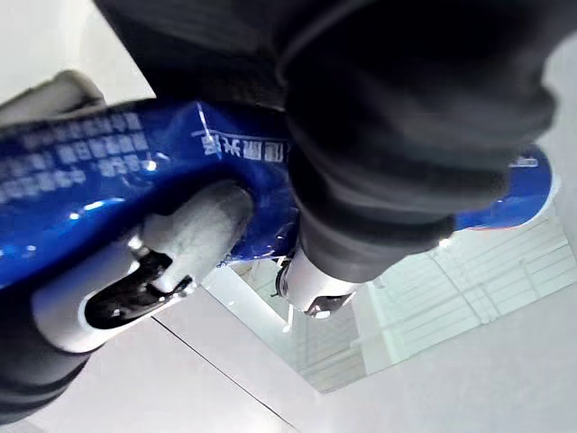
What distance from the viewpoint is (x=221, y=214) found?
2.49 inches

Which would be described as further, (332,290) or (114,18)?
(332,290)

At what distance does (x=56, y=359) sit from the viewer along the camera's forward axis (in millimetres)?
67

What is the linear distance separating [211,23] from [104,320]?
0.072m

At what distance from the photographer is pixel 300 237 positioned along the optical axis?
8.9cm

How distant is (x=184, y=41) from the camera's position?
6.4 centimetres

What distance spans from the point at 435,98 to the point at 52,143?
2.77 inches

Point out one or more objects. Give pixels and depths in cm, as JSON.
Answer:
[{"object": "blue tube", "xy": [82, 172], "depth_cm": 5.4}]

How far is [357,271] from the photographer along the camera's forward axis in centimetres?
8.5

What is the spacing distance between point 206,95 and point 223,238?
0.039 metres

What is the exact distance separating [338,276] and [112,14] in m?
0.088

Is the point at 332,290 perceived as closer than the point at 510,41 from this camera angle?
No

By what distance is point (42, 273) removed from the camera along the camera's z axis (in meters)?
0.061

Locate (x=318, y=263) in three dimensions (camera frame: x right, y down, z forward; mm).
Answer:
(7, 12, 88)

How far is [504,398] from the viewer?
0.578 metres

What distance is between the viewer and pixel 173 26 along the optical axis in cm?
6.3

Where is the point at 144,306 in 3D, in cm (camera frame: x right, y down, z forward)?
(-3.6, 1.9, 6.5)
